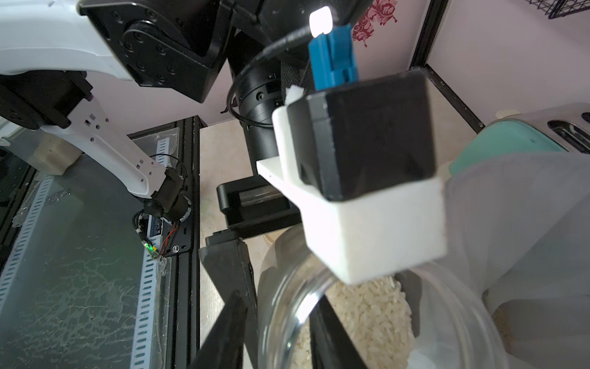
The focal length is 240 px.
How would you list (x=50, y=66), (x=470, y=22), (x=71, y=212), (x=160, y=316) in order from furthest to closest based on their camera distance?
1. (x=71, y=212)
2. (x=470, y=22)
3. (x=160, y=316)
4. (x=50, y=66)

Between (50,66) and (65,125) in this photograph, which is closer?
(50,66)

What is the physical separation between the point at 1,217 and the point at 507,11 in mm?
1343

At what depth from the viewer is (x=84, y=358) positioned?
457 millimetres

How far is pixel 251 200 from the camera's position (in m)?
0.133

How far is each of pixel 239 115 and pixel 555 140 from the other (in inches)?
18.08

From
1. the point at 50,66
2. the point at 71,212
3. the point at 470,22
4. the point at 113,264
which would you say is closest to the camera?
the point at 50,66

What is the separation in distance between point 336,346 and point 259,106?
0.448ft

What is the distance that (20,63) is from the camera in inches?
7.53

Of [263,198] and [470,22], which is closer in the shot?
[263,198]

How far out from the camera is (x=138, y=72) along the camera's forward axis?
6.48 inches

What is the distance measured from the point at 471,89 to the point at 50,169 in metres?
1.185

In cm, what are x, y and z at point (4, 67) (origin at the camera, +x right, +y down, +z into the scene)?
(-27.8, -10.4, 20.0)

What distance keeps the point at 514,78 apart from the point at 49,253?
113.5 cm

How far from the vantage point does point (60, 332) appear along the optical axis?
480 mm

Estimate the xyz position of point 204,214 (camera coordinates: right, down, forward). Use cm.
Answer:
(-22.4, 6.8, 57.8)

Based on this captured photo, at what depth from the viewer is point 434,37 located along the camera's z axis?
2.260ft

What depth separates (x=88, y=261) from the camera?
54.5 cm

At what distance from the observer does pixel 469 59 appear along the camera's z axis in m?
0.611

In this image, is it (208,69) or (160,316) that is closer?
(208,69)

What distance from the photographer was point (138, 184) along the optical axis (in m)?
0.406

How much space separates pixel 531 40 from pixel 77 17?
2.304 ft

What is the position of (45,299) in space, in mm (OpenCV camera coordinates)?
(-561, 241, 513)
